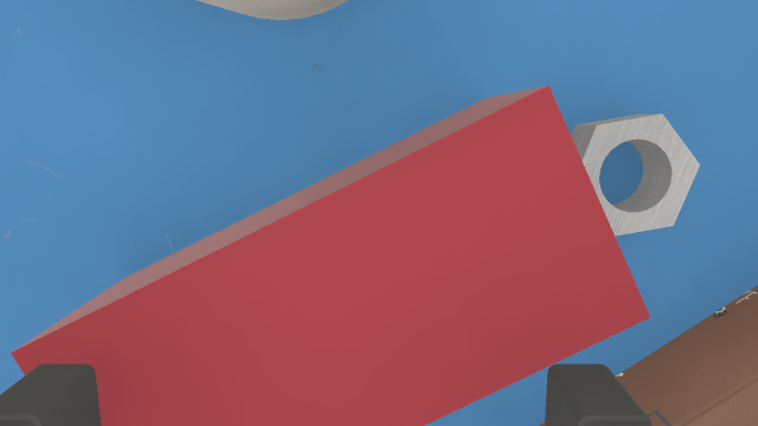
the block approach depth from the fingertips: 12 millimetres.
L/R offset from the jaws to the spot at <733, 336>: 93 millimetres right.
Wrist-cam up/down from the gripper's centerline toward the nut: Up.
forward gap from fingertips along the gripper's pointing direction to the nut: 56 millimetres.
